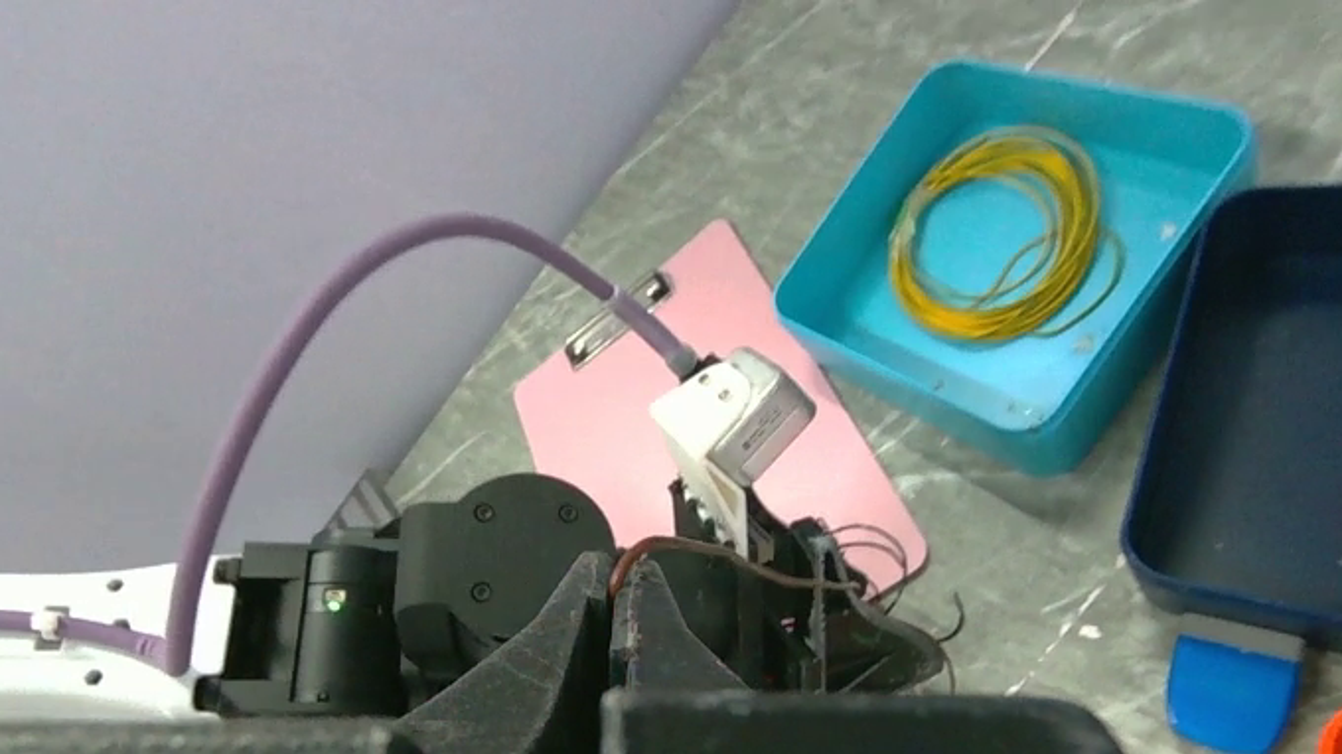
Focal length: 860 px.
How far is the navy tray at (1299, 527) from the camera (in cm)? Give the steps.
Real span ≈ 19.8 cm
Edge pixels: (1299, 188), (1299, 656)
Span in the image = 656 - 188 = 468 px
Depth = focal length × real span / span in the image = 860 × 19.8 / 468 = 36.4 cm
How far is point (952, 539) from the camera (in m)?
0.45
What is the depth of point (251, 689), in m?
0.29
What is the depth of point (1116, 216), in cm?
46.0
